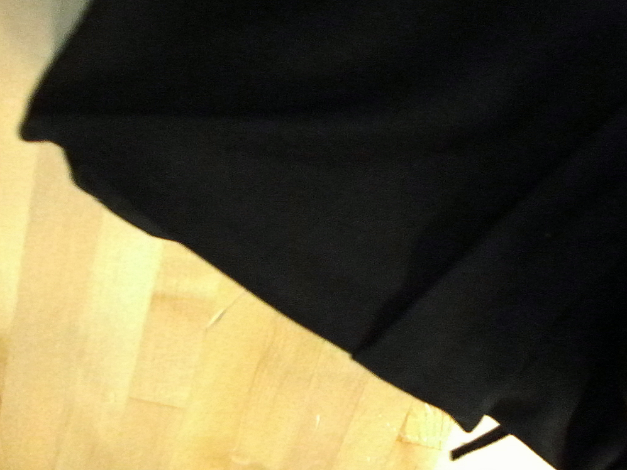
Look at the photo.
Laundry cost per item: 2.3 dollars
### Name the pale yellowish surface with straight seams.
Wooden planks, likely a floor.

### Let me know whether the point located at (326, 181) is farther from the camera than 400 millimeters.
no

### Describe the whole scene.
A large piece of black fabric, possibly a garment, fills the upper right of the view. Below and to the left of it is a light wooden floor or surface made of planks. A short dark strip sticks out from under the fabric near the bottom right.

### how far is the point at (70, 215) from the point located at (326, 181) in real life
156 millimeters

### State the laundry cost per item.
The laundry cost is 2.3 dollars per item.

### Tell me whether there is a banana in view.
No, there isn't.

